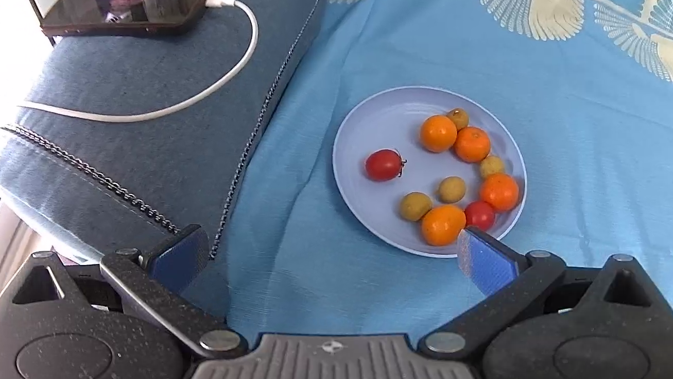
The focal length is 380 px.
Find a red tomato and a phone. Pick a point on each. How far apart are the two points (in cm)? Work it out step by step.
Red tomato: at (384, 165), depth ~ 34.5 cm
Phone: at (153, 4), depth ~ 25.7 cm
Offset in the image plane ~ 22.3 cm
Depth offset = 34.5 - 25.7 = 8.8 cm
Straight-line distance = sqrt(offset in the image plane**2 + depth offset**2) = sqrt(22.3**2 + 8.8**2) = 24.0 cm
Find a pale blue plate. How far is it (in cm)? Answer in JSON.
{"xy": [390, 118], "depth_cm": 39.5}
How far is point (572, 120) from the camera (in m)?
0.42
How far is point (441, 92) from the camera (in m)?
0.40
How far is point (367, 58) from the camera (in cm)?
46.0
